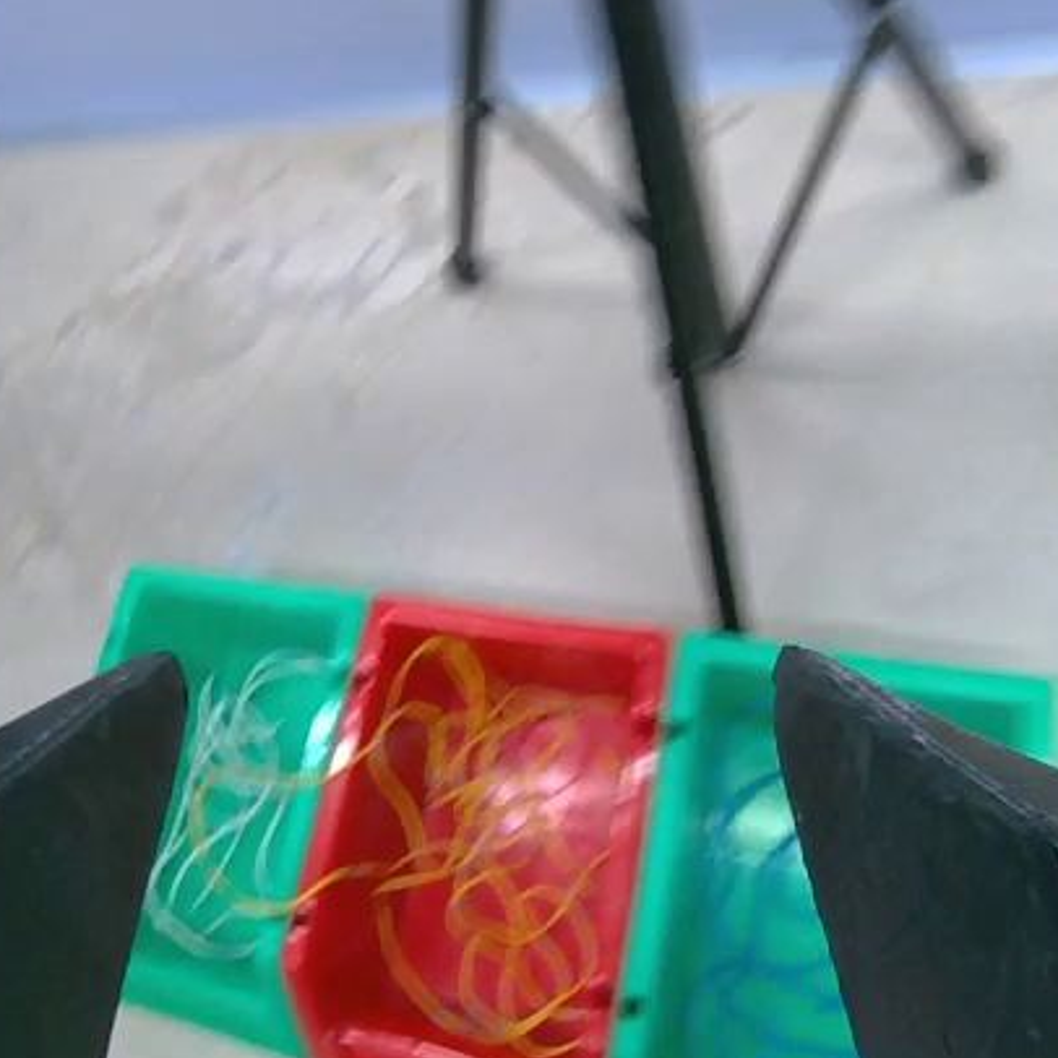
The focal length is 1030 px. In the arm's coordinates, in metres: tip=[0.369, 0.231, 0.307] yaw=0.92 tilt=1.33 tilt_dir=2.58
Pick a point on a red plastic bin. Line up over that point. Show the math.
Red plastic bin: pixel (577, 770)
Going straight down, the gripper lands at: (732, 894)
Offset right in the image: about -0.058 m
Offset up in the image: about 0.051 m
Image right, in the arm's axes = (cos(yaw), sin(yaw)) = (cos(0.92), sin(0.92)) = (0.606, 0.796)
Image up, in the arm's axes = (-sin(yaw), cos(yaw)) = (-0.796, 0.606)
Move = offset right * image right + offset up * image up = -0.058 * (0.606, 0.796) + 0.051 * (-0.796, 0.606) = (-0.076, -0.015) m
New position = tip + move = (0.369, 0.231) + (-0.076, -0.015) = (0.293, 0.216) m
Distance to move = sqrt((-0.076)^2 + (-0.015)^2) = 0.077 m
Lined up before the move (within 0.02 m)? 0.077 >= 0.02, so no
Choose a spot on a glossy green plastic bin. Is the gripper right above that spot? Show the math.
Glossy green plastic bin: pixel (222, 626)
Going straight down, the gripper lands at: (732, 894)
Offset right in the image: about -0.212 m
Offset up in the image: about 0.120 m
Image right, in the arm's axes = (cos(yaw), sin(yaw)) = (cos(0.92), sin(0.92)) = (0.606, 0.796)
Image up, in the arm's axes = (-sin(yaw), cos(yaw)) = (-0.796, 0.606)
Move = offset right * image right + offset up * image up = -0.212 * (0.606, 0.796) + 0.120 * (-0.796, 0.606) = (-0.224, -0.096) m
New position = tip + move = (0.369, 0.231) + (-0.224, -0.096) = (0.145, 0.135) m
Distance to move = sqrt((-0.224)^2 + (-0.096)^2) = 0.244 m
Lined up (within 0.02 m)? 0.244 >= 0.02, so no
